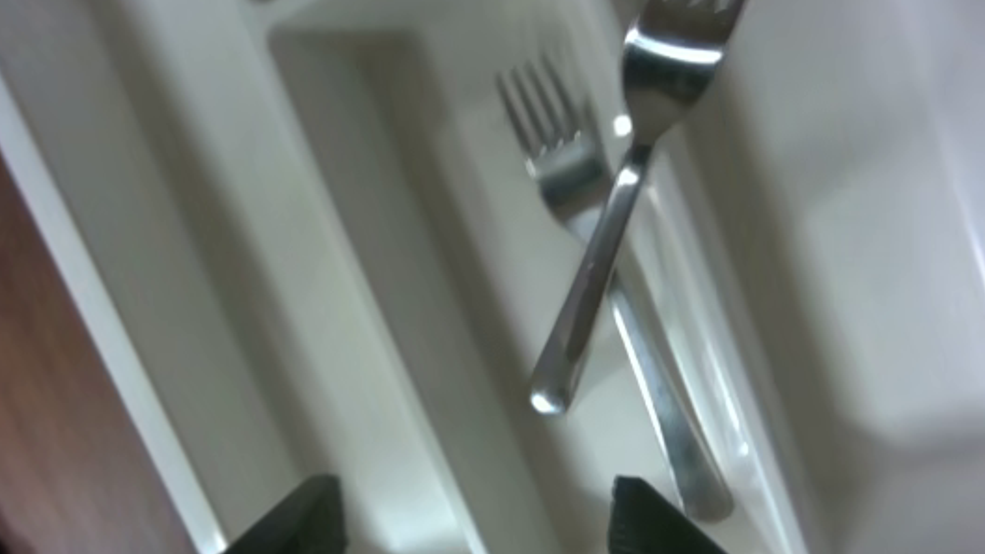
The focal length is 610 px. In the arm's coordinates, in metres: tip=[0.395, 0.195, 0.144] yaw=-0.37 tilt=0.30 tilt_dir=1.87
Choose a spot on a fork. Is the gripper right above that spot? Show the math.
Fork: at (569, 170)
Going straight down, the gripper lands at: (543, 298)
Error right in the picture ≈ 0.009 m
Error up in the picture ≈ 0.049 m
Picture right, in the arm's axes = (cos(yaw), sin(yaw)) = (cos(-0.37), sin(-0.37)) = (0.932, -0.362)
Picture up, in the arm's axes = (-sin(yaw), cos(yaw)) = (0.362, 0.932)
Move = error right × picture right + error up × picture up = 0.009 × (0.932, -0.362) + 0.049 × (0.362, 0.932) = (0.026, 0.042) m
Target = tip + move = (0.395, 0.195) + (0.026, 0.042) = (0.421, 0.237) m
Distance to move = √(0.026² + 0.042²) = 0.049 m
Lined up (within 0.02 m)? 0.049 ≥ 0.02, so no
